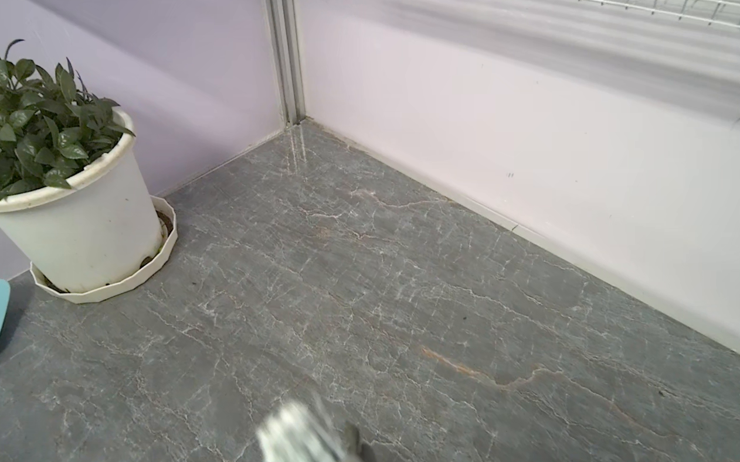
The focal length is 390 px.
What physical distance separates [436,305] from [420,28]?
298 mm

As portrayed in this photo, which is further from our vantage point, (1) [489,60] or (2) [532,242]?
(2) [532,242]

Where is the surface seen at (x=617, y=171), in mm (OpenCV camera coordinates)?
(232, -52, 405)

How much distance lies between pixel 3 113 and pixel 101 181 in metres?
0.092

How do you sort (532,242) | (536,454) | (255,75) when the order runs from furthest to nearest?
(255,75), (532,242), (536,454)

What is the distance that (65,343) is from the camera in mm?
371

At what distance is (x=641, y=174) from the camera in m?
0.392

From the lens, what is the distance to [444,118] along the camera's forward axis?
509 mm

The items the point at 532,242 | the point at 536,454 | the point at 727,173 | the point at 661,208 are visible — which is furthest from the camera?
the point at 532,242

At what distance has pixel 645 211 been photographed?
40.3 cm

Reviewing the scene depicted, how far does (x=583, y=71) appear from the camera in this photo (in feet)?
1.270

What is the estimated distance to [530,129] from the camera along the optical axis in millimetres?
443

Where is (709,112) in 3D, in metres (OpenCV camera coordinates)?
(0.263, -0.085, 0.342)

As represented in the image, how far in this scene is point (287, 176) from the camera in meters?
0.572

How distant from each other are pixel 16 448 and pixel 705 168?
619mm

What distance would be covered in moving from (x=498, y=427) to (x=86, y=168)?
1.359 ft

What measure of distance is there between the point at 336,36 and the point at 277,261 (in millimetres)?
321

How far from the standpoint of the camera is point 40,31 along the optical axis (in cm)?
40.8

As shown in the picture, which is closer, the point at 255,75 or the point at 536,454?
the point at 536,454

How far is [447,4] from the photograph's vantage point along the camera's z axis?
44.4 centimetres

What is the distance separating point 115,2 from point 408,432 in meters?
0.548

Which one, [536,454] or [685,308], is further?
[685,308]

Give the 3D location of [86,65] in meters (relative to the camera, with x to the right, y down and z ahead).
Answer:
(-0.347, -0.188, 0.455)
